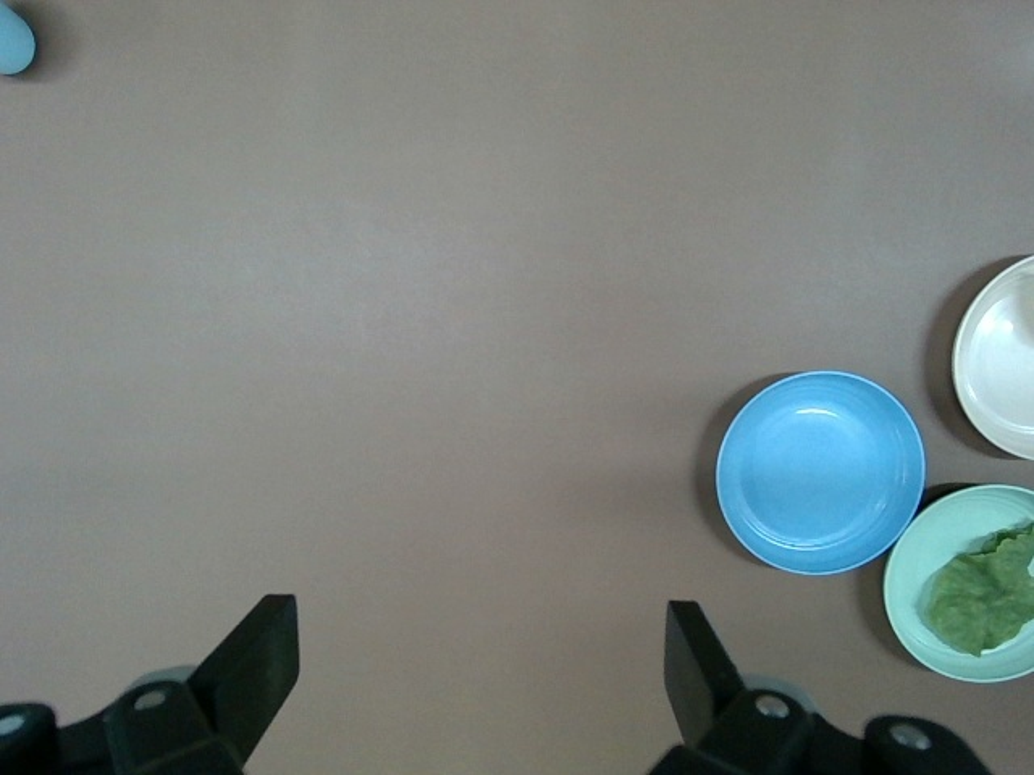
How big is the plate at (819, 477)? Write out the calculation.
True size ≈ 19.5 cm
Opposite edges: (718, 473), (924, 473)
Size in pixels = 924 − 718 = 206 px
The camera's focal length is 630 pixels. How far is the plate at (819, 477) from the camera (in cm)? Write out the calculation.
Distance from the camera = focal length × true size / size in pixels = 630 × 19.5 / 206 = 59.6 cm
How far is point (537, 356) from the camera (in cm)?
61.5
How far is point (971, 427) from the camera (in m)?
0.609
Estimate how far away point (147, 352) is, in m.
0.626
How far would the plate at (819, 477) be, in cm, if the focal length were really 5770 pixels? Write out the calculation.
Distance from the camera = focal length × true size / size in pixels = 5770 × 19.5 / 206 = 546.2 cm
